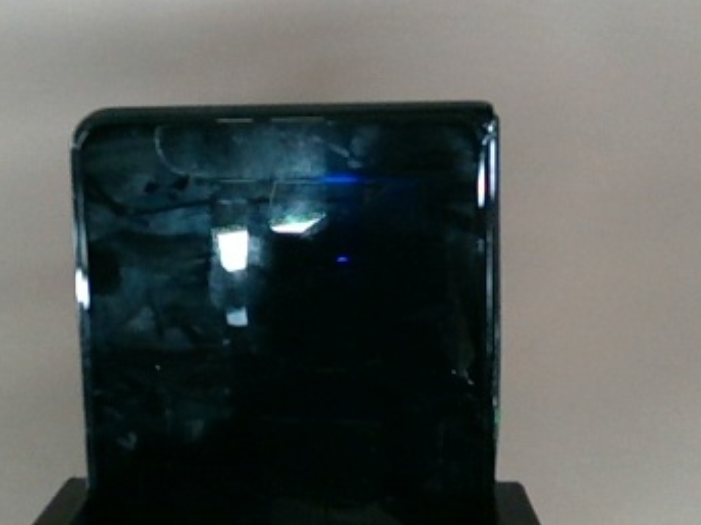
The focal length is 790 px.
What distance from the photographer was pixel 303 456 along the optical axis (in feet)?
0.484

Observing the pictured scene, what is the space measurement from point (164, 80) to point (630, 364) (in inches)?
9.29

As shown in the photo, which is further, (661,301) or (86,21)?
(661,301)

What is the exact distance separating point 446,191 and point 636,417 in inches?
10.88

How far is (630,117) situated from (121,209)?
0.234 metres

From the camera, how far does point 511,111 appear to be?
0.999 feet

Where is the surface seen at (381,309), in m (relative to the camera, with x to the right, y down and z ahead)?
(0.005, 0.008, 0.142)

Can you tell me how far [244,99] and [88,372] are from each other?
168 mm

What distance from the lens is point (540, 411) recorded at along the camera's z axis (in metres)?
0.366

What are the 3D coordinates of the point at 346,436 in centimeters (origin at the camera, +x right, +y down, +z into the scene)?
(-0.1, 3.1, 14.6)

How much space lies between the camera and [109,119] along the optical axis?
0.136 m

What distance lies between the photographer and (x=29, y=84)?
282mm

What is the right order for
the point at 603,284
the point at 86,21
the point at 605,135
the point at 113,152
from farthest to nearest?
the point at 603,284 → the point at 605,135 → the point at 86,21 → the point at 113,152

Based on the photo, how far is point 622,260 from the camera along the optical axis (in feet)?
1.106

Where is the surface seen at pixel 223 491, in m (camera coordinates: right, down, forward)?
(-0.023, 0.042, 0.149)

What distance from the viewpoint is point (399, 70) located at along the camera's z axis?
0.962 ft

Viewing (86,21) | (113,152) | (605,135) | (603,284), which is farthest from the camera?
(603,284)

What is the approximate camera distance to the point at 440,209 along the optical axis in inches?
5.40

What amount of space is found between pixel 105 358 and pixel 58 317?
0.629ft

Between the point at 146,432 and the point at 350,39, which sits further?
the point at 350,39

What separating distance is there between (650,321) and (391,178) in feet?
0.826

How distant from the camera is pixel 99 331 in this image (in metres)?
0.144

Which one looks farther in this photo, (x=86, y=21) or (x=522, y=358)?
(x=522, y=358)
